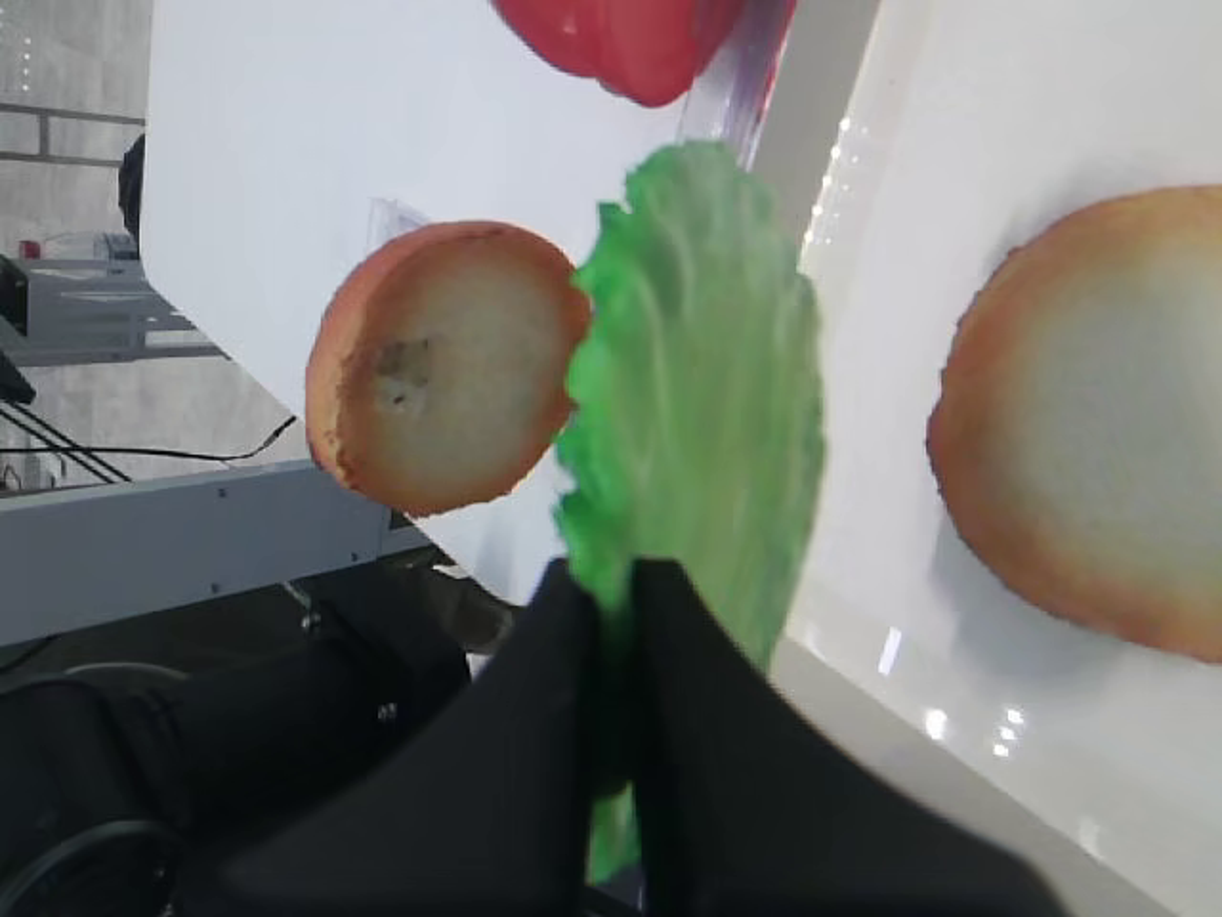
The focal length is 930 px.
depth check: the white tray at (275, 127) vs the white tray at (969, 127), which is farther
the white tray at (275, 127)
